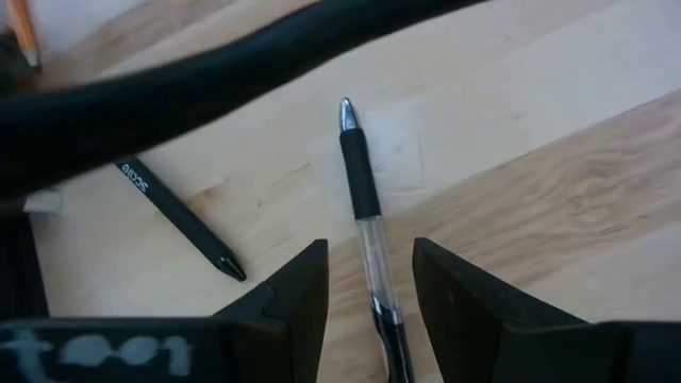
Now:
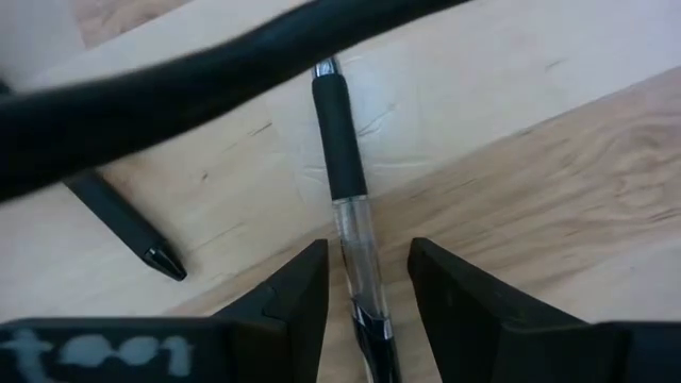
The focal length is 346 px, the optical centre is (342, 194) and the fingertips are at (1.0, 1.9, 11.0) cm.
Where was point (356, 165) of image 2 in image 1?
[373, 191]
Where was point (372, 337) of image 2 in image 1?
[387, 323]
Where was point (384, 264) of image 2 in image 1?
[395, 268]
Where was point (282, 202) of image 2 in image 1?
[318, 222]
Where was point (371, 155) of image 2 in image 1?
[384, 187]
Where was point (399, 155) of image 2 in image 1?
[406, 186]
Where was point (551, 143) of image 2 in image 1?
[521, 174]
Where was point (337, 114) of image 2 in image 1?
[359, 157]
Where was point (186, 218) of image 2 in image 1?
[246, 235]
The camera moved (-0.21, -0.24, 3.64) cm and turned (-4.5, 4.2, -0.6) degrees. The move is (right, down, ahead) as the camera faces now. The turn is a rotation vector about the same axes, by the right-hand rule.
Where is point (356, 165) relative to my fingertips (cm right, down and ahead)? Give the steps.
Same point in image 1: (373, 191)
Lens distortion: small
With the camera's turn undone = (373, 191) rotated by (4.5, -4.2, 0.6) degrees = (348, 164)
Parallax in x = 348 - 356 = -8 px, too small to triangulate
Depth by eye: about 10.4 cm
Right of the camera = (x - centre x) * depth / focal length = (356 - 342) * 10.4 / 346 = 0.4 cm
Down from the camera = (y - centre y) * depth / focal length = (165 - 194) * 10.4 / 346 = -0.9 cm
From the fingertips = (right, down, depth) - fingertips = (0.4, -0.9, 10.4) - (1.0, 1.9, 11.0) = (-0.6, -2.8, -0.6) cm
If I closed now, would that point be between the fingertips? no
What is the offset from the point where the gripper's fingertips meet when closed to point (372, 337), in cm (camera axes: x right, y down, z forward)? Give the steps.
Same point in image 1: (387, 323)
Lens distortion: small
With the camera's turn undone = (387, 323) rotated by (4.5, -4.2, 0.6) degrees = (359, 292)
Parallax in y = 292 - 337 = -45 px
Pixels from centre = 292 - 194 = 98 px
Depth = (focal length * move down - pixels from centre * move ahead) / parallax = (346 * (-0.24) - 98 * 3.64) / (-45) = (-83.04 - 356.72) / (-45) = -439.76 / (-45) = 9.8 cm
Right of the camera = (x - centre x) * depth / focal length = (372 - 342) * 9.8 / 346 = 0.8 cm
Down from the camera = (y - centre y) * depth / focal length = (337 - 194) * 9.8 / 346 = 4.1 cm
From the fingertips = (right, down, depth) - fingertips = (0.8, 4.1, 9.8) - (1.0, 1.9, 11.0) = (-0.2, 2.2, -1.2) cm
If I closed now, would that point be between the fingertips? maybe
